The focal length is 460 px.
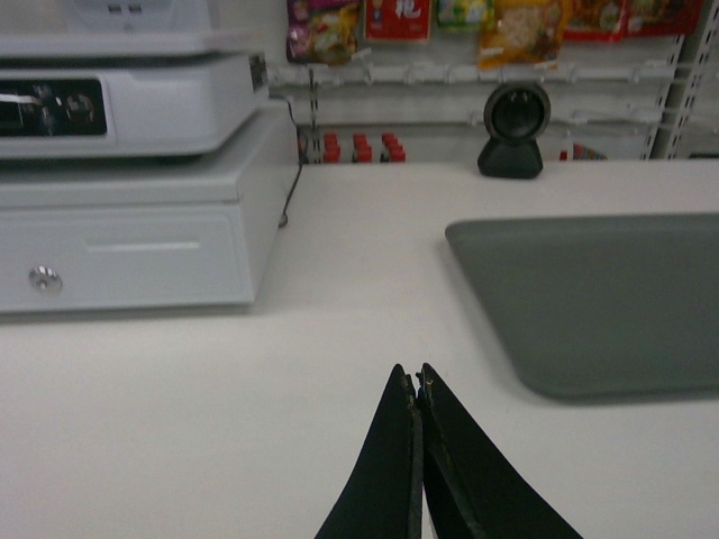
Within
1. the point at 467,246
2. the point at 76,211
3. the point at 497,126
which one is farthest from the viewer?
the point at 497,126

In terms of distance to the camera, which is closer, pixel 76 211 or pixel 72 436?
pixel 72 436

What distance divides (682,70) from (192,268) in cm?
136.9

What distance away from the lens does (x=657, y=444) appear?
248mm

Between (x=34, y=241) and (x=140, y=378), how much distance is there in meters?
0.13

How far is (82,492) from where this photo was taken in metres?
0.23

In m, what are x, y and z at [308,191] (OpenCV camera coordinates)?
(-0.082, -0.122, 0.648)

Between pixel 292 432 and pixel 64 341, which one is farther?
pixel 64 341

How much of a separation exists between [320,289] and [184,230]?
0.13m

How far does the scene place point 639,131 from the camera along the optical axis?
122.3cm

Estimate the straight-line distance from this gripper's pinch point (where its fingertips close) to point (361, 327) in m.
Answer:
0.25

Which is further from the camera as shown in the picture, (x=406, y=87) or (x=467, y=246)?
(x=406, y=87)

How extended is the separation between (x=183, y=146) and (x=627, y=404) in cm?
32.7

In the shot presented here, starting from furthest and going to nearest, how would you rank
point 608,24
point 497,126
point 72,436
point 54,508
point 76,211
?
point 608,24
point 497,126
point 76,211
point 72,436
point 54,508

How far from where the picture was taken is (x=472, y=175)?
707 millimetres

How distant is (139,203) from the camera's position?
31.3cm

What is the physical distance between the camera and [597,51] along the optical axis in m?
1.11

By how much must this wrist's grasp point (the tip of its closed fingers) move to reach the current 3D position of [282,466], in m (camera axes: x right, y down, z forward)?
(-0.053, 0.078, 0.139)

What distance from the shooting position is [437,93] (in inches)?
45.67

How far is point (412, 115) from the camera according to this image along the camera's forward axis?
3.888 ft

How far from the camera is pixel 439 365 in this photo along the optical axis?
309 millimetres

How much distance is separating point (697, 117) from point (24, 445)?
153.3 cm

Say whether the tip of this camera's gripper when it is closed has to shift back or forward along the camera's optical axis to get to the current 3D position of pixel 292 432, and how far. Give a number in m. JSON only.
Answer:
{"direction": "forward", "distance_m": 0.159}

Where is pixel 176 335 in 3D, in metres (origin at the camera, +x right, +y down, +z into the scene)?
(-0.143, 0.044, 0.343)

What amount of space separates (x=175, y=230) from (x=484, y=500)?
12.04 inches

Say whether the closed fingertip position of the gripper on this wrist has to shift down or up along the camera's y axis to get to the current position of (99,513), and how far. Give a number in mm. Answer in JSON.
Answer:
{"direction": "down", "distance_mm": 92}

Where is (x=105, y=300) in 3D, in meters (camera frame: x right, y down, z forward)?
(-0.200, 0.018, 0.347)
